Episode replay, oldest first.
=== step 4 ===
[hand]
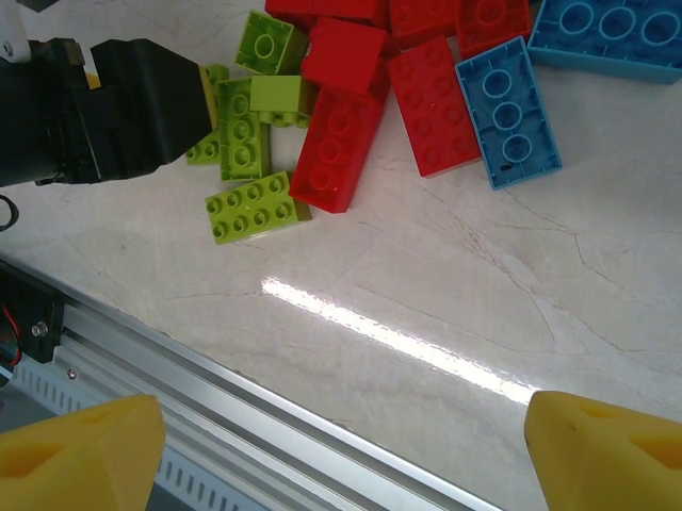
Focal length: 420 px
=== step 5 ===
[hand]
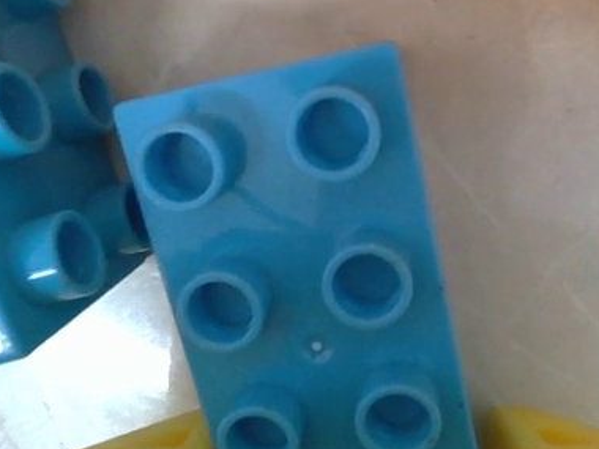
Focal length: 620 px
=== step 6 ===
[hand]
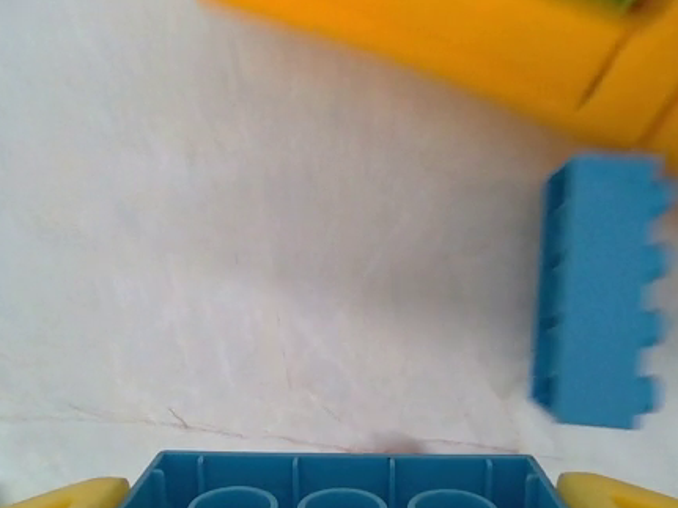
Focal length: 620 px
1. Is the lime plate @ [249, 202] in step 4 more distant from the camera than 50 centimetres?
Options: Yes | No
No
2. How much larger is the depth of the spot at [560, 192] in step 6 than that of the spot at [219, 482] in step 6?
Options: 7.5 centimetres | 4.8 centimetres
7.5 centimetres
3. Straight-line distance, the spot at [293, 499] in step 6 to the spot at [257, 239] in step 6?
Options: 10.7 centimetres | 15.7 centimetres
10.7 centimetres
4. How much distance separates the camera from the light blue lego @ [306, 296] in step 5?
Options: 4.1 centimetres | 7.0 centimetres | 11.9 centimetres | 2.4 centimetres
7.0 centimetres
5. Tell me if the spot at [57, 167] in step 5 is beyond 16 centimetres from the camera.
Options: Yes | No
No
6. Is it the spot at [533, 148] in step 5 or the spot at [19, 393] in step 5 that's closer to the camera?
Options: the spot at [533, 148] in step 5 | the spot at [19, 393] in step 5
the spot at [533, 148] in step 5
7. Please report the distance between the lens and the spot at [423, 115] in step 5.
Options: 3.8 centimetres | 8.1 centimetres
8.1 centimetres
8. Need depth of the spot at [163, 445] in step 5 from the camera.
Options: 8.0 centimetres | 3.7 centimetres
8.0 centimetres
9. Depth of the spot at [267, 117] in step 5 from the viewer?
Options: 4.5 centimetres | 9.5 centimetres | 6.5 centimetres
6.5 centimetres
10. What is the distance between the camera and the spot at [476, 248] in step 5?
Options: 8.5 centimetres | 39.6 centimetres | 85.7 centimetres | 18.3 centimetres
8.5 centimetres
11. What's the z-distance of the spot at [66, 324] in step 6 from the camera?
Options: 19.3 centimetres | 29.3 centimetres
19.3 centimetres
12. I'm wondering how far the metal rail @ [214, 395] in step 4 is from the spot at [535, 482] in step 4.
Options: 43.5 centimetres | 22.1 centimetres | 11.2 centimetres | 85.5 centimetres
22.1 centimetres
